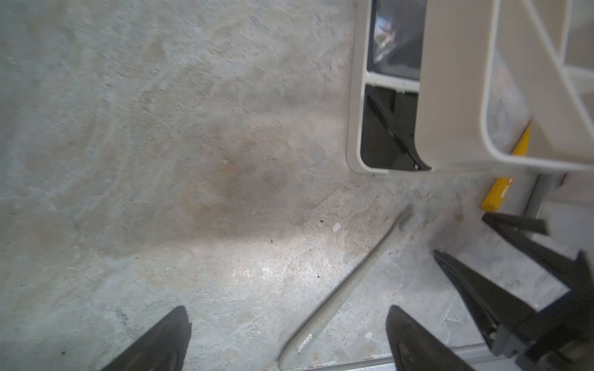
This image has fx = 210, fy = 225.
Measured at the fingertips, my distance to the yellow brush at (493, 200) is 24 cm.
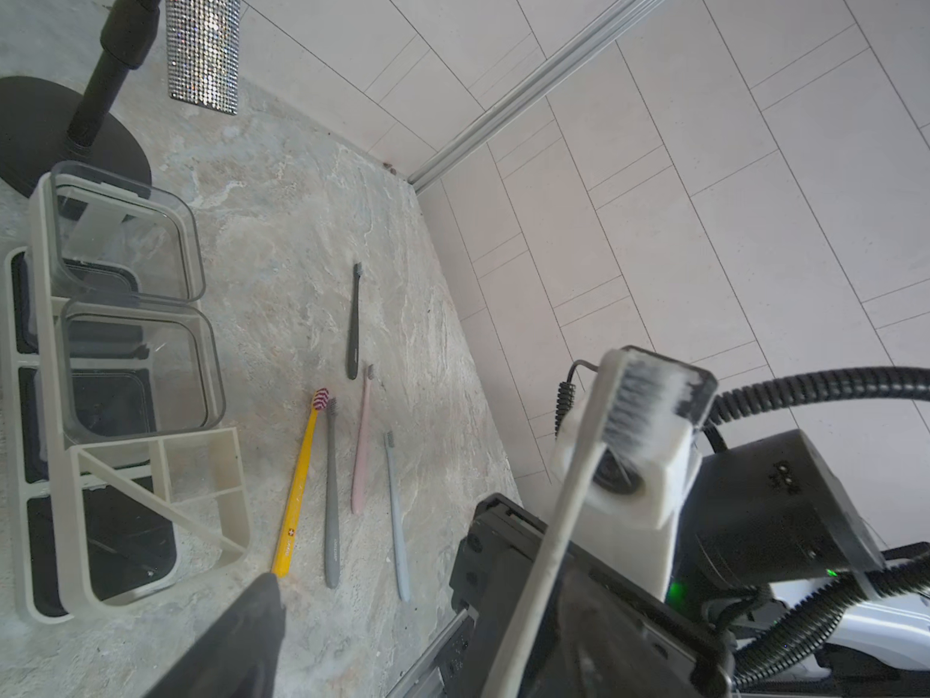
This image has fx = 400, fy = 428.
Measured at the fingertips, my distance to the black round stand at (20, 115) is 42 cm.
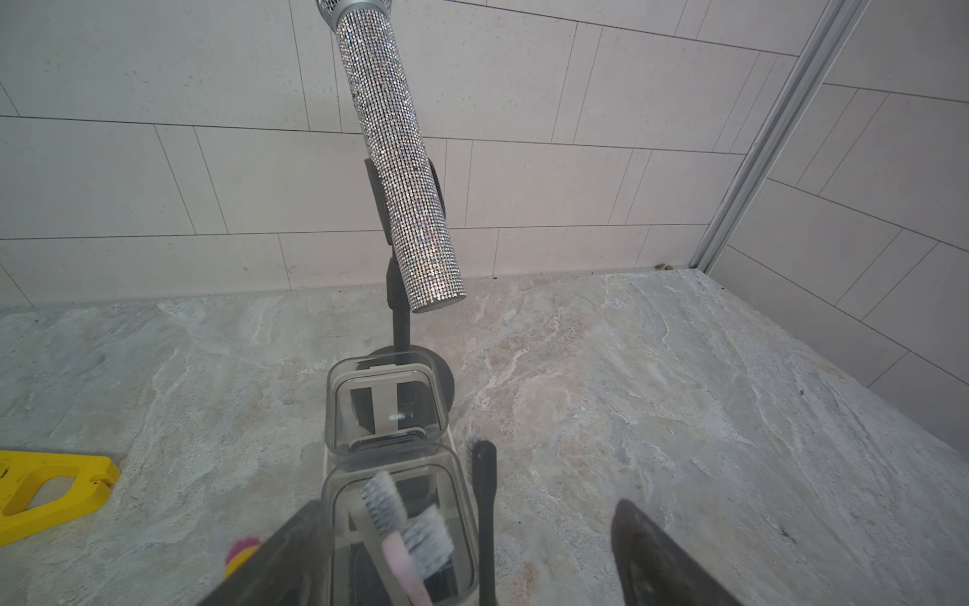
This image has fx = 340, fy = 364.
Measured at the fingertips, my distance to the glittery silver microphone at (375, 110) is 21 cm.
